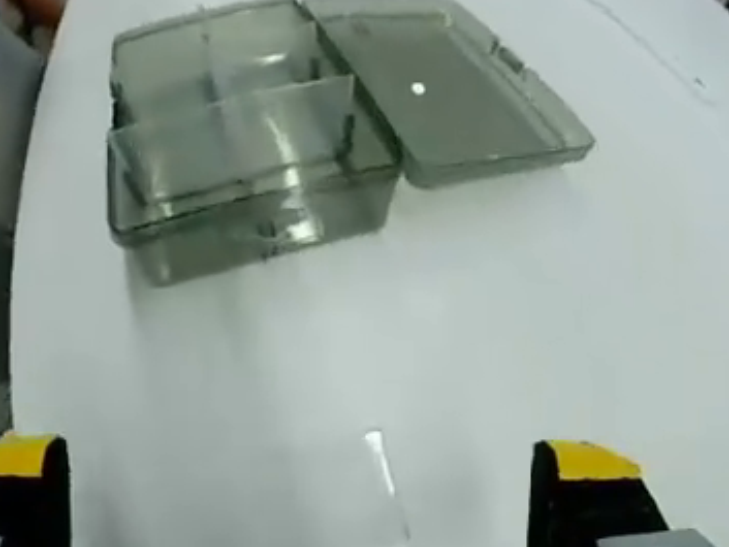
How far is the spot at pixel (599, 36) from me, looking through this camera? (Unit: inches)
The spot at pixel (599, 36) sits about 13.2 inches away.

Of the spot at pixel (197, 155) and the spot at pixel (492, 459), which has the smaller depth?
The spot at pixel (492, 459) sits closer.

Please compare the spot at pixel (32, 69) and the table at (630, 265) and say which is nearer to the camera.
That would be the table at (630, 265).

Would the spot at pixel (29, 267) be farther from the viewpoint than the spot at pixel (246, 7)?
No.

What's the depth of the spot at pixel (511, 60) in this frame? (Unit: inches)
Depth: 9.3 inches.

